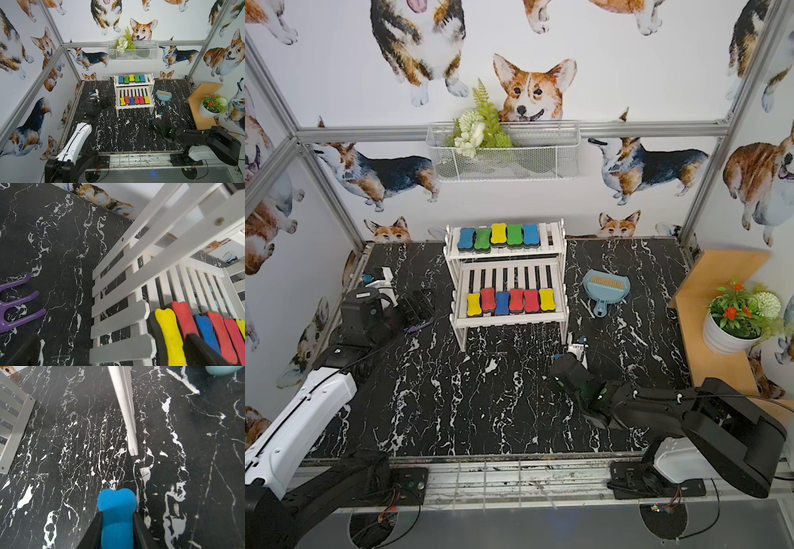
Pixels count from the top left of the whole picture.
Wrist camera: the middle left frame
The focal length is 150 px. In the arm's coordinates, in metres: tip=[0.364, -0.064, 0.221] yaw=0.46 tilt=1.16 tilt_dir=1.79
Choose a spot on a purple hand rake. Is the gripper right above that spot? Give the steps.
Purple hand rake: at (3, 308)
Going straight down, the gripper lands at: (49, 361)
Offset right in the image ≈ -0.088 m
Offset up in the image ≈ 0.065 m
Image right, in the arm's axes = (cos(yaw), sin(yaw)) = (cos(0.46), sin(0.46)) = (0.896, 0.444)
Image up, in the arm's axes = (-sin(yaw), cos(yaw)) = (-0.444, 0.896)
Move = offset right · image right + offset up · image up = -0.088 · (0.896, 0.444) + 0.065 · (-0.444, 0.896) = (-0.108, 0.019) m
Goal = tip + move = (0.364, -0.064) + (-0.108, 0.019) = (0.256, -0.045) m
Length of the move = √((-0.108)² + 0.019²) = 0.110 m
Lined up (within 0.02 m)? 0.110 ≥ 0.02, so no
